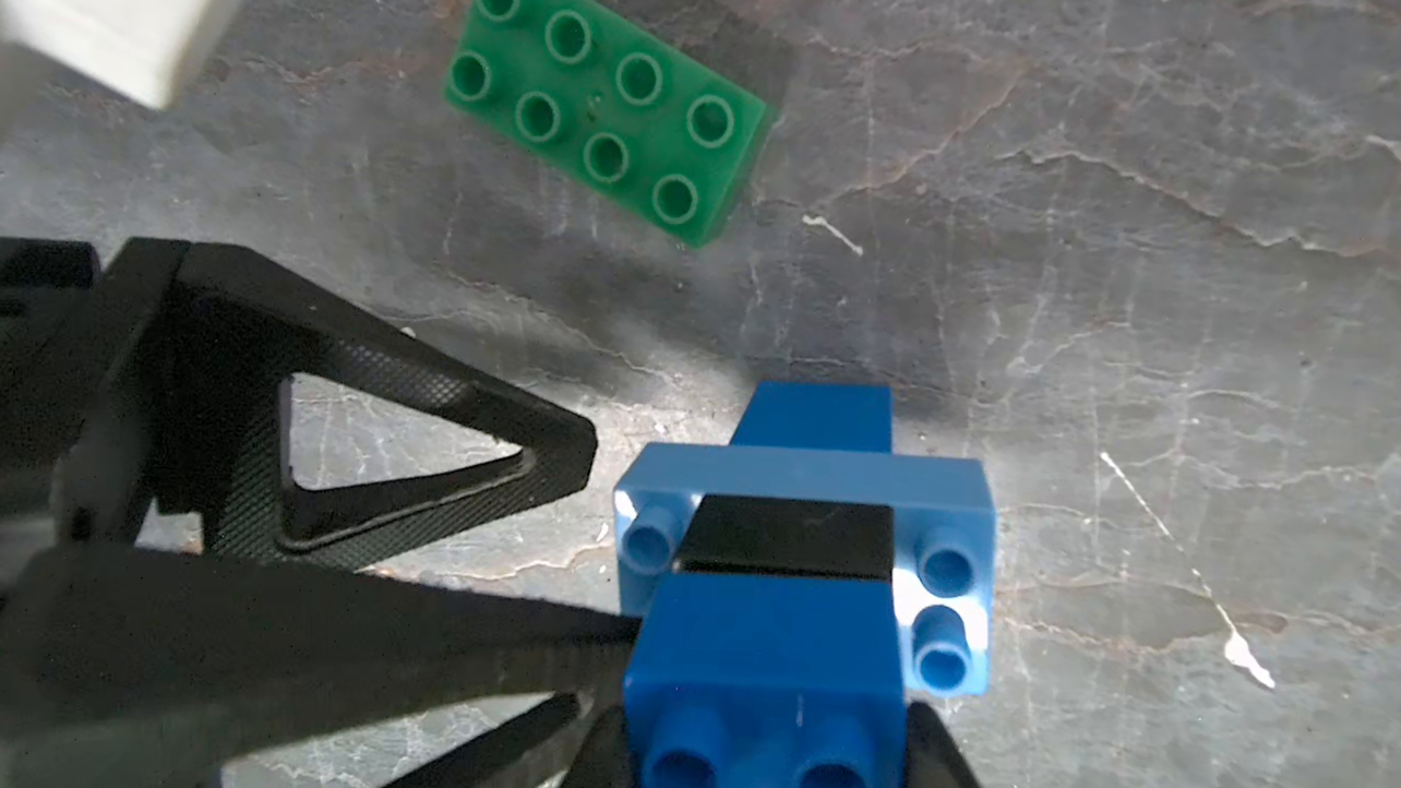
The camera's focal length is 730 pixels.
Q: How far does the green oblong brick lie from the point of view of this shot?
Options: 36 cm | 15 cm | 23 cm | 55 cm
A: 15 cm
Q: The green oblong brick width? In centimetres, please. A rough figure will do.
A: 3 cm
Q: Compute the real length of the green oblong brick.
Options: 6 cm | 3 cm | 5 cm
A: 6 cm
